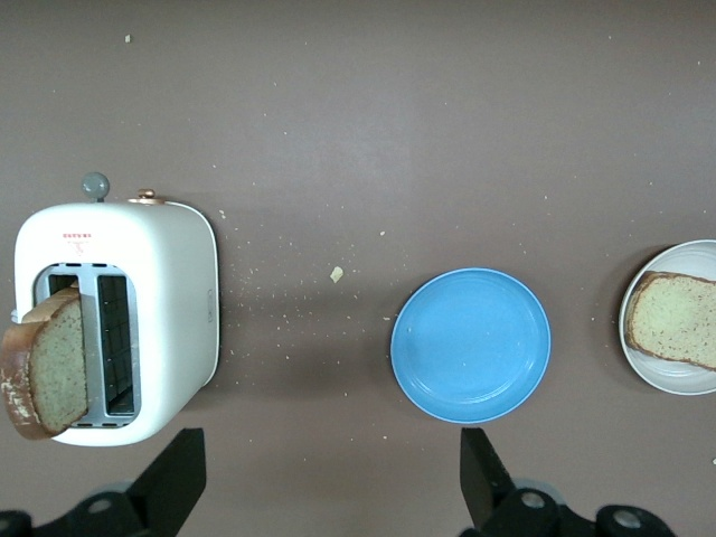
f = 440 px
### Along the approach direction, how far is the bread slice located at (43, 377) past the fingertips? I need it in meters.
0.159 m.

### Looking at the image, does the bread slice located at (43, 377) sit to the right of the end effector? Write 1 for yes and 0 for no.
0

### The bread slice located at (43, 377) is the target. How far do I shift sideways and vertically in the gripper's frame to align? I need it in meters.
0.231 m left; 0.031 m down.

